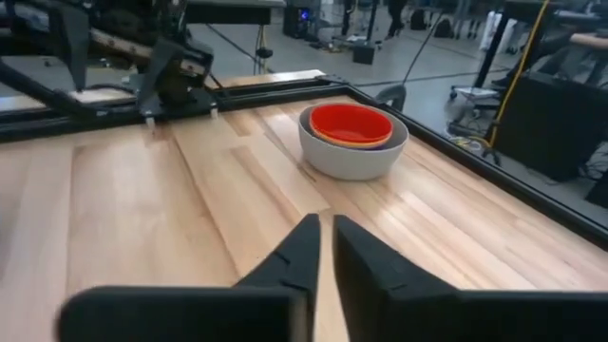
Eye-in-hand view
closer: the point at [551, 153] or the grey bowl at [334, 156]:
the grey bowl at [334, 156]
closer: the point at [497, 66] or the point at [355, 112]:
the point at [355, 112]
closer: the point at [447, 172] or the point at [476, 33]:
the point at [447, 172]
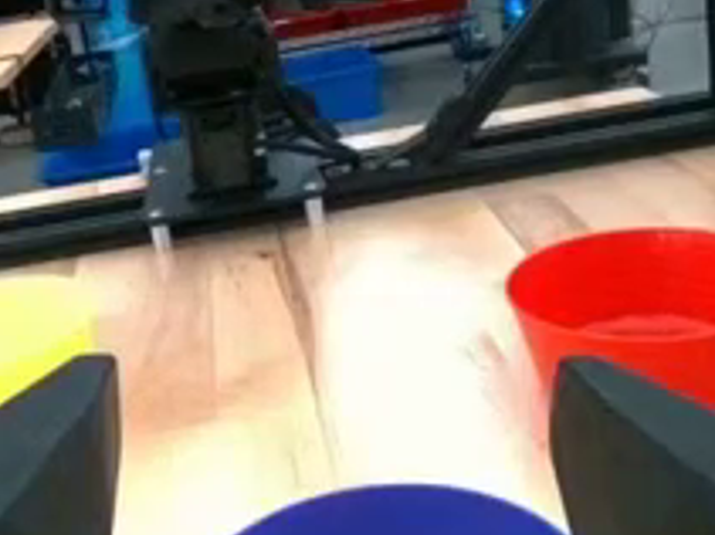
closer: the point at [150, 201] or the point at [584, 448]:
the point at [584, 448]
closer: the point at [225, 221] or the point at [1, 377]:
the point at [1, 377]
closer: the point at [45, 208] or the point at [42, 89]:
the point at [45, 208]
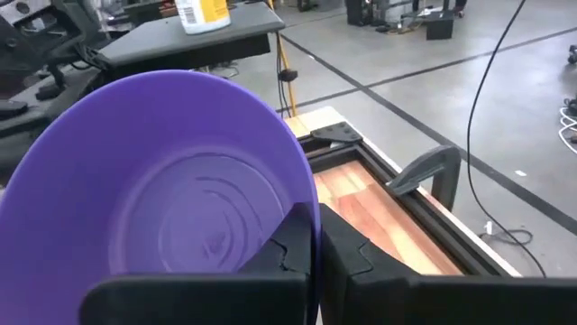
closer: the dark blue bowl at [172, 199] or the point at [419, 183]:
the dark blue bowl at [172, 199]
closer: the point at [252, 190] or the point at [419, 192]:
the point at [252, 190]
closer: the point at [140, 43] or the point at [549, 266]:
the point at [140, 43]
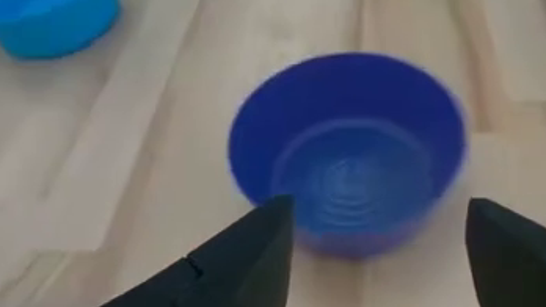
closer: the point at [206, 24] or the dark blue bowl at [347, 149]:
the dark blue bowl at [347, 149]
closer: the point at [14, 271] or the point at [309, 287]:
the point at [309, 287]
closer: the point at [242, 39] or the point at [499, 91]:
the point at [499, 91]
